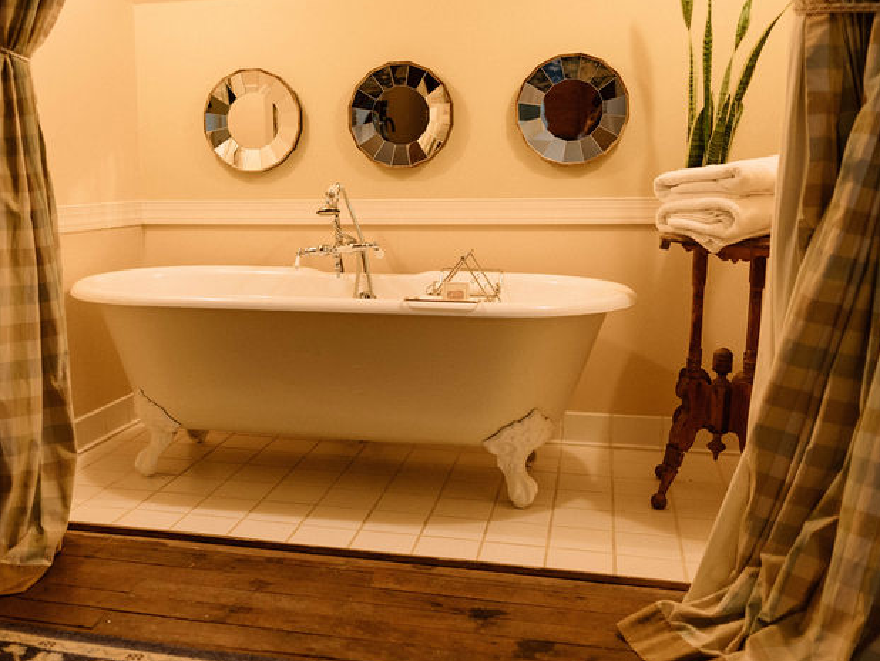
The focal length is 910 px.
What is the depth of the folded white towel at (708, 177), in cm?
244.3
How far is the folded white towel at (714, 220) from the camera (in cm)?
248.6
